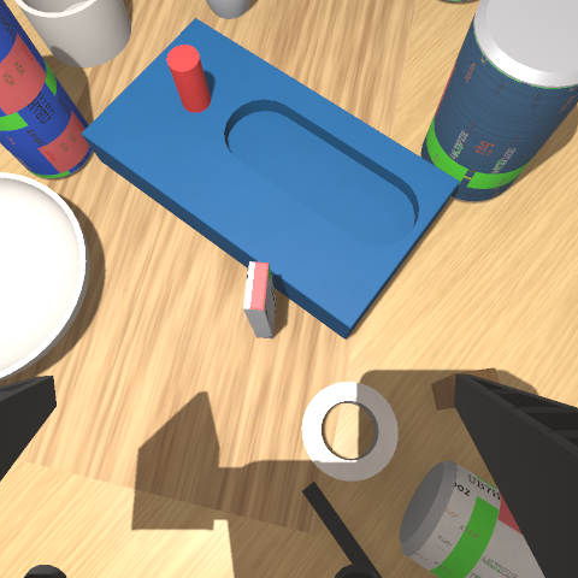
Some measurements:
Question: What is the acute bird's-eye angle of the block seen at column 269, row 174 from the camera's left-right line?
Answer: 37 deg.

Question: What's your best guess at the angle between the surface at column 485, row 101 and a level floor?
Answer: 90 deg.

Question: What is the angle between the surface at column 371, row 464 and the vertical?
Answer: 90 deg.

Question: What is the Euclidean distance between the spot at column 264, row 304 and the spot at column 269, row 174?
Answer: 11.3 cm.

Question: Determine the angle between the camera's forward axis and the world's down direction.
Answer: 17 deg.

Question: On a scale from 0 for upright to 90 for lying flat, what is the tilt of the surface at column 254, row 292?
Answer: 90 deg.

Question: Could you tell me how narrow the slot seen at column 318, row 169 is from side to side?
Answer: 4.9 cm.

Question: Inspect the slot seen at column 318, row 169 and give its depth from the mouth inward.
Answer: 1.2 cm.

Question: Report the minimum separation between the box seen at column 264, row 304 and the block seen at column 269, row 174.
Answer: 0.6 cm.

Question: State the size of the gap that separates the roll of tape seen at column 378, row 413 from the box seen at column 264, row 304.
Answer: 4.4 cm.

